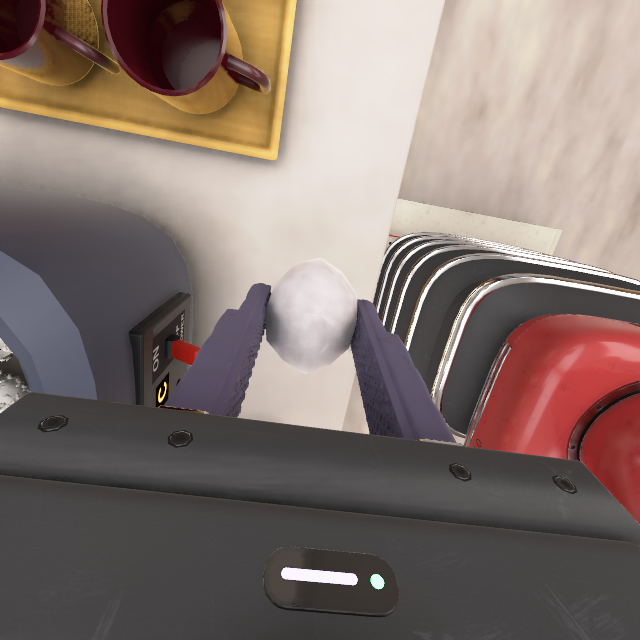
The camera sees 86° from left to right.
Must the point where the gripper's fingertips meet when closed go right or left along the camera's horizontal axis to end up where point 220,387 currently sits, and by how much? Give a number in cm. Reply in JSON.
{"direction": "left", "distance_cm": 2.4}

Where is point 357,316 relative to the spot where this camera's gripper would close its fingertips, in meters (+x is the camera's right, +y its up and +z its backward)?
(0.026, -0.004, 0.017)

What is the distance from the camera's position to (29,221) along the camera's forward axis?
0.18 meters

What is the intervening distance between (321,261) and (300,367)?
0.06 meters

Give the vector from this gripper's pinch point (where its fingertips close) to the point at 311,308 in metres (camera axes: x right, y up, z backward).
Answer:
(0.001, 0.000, 0.041)

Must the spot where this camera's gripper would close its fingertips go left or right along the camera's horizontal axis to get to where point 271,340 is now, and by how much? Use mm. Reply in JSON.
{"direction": "left", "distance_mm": 19}

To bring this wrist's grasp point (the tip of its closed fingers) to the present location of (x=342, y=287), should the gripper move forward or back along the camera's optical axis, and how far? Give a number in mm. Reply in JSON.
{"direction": "back", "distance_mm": 29}

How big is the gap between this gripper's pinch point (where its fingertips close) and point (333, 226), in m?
0.15

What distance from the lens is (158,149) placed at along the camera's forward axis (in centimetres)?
30.4

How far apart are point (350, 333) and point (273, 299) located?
0.04 metres

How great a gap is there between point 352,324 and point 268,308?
0.146ft

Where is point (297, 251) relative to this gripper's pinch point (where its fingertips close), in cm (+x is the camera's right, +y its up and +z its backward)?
(-1.7, 6.1, -13.0)

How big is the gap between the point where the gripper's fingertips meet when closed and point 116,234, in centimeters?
14.5

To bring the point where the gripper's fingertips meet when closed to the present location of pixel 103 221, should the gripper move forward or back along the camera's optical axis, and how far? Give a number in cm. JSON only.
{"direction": "forward", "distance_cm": 2.9}

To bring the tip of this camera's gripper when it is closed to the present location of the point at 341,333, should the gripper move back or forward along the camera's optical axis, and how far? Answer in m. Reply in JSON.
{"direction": "back", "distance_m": 0.034}

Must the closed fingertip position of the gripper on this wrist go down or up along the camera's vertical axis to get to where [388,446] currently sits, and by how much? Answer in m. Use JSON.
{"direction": "down", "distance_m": 0.034}

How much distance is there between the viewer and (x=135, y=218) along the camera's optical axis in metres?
0.28

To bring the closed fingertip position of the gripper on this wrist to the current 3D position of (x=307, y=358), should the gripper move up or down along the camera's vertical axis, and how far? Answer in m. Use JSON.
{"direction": "down", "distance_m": 0.025}

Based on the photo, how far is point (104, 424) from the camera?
6.9cm

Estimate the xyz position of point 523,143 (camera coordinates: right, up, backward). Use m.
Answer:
(0.640, 0.555, -1.083)
